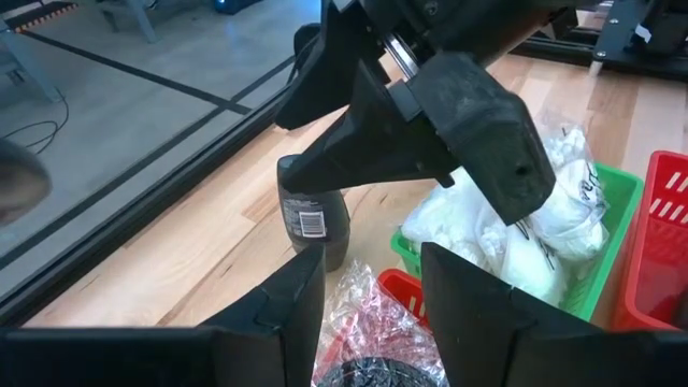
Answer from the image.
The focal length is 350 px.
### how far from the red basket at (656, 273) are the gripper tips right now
~10.2 in

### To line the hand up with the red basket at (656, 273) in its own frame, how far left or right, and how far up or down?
right by 8.4 in and down by 3.2 in

